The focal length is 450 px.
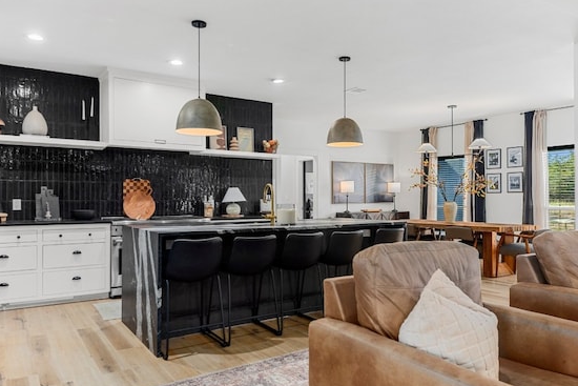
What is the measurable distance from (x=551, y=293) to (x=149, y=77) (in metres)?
4.92

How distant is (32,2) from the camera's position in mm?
3598

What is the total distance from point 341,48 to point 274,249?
7.58 ft

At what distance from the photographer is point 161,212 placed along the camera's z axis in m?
6.23

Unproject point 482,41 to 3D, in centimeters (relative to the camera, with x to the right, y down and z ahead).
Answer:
(192, -150, 448)

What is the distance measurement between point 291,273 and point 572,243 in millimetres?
2391

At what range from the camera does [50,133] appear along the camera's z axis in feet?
18.1

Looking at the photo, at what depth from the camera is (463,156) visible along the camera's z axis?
9.30 metres

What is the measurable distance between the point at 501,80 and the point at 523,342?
193 inches

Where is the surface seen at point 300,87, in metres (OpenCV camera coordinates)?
(0.16, -1.49, 6.43)

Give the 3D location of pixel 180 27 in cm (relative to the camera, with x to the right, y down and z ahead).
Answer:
(-98, -149, 411)

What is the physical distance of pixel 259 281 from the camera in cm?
416

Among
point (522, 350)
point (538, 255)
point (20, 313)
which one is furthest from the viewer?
point (20, 313)

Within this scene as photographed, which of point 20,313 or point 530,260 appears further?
point 20,313

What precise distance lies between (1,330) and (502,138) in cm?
837

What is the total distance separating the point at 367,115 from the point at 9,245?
6164 mm

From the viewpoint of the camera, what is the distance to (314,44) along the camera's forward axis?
4610 mm

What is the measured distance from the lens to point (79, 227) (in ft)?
16.9

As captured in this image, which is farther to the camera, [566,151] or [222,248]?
[566,151]

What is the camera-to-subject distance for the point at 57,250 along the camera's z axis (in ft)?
16.5

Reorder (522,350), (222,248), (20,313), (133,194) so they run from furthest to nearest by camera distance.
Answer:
(133,194)
(20,313)
(222,248)
(522,350)

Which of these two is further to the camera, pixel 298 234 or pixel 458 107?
pixel 458 107

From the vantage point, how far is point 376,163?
1051 cm
